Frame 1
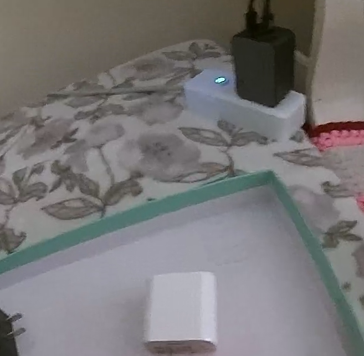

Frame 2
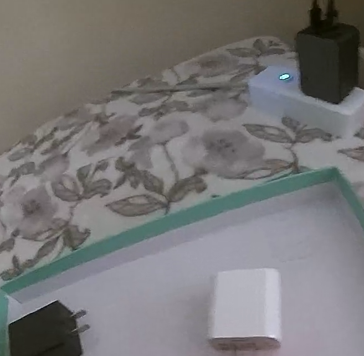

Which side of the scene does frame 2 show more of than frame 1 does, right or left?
Left.

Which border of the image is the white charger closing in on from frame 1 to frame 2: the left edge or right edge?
Right edge.

